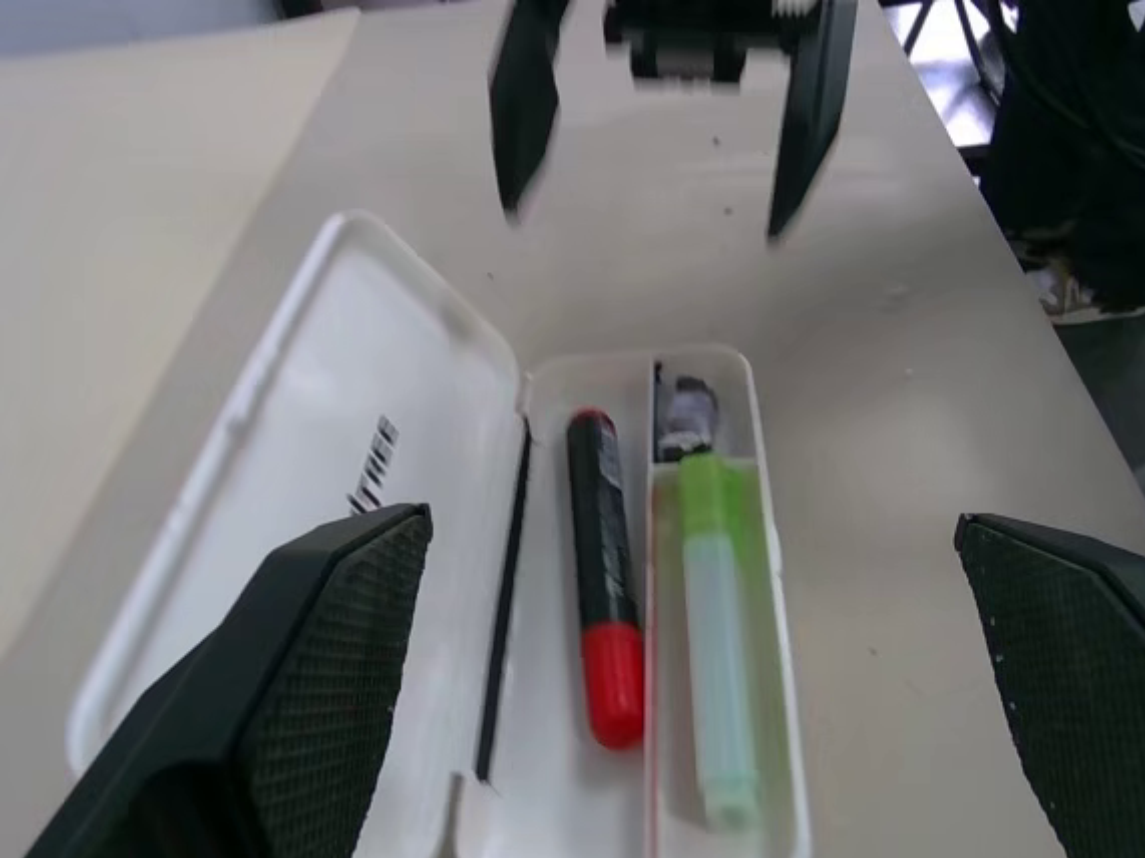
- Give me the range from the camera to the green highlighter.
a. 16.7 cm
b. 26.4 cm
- b. 26.4 cm
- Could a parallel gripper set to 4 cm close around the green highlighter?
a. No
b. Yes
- b. Yes
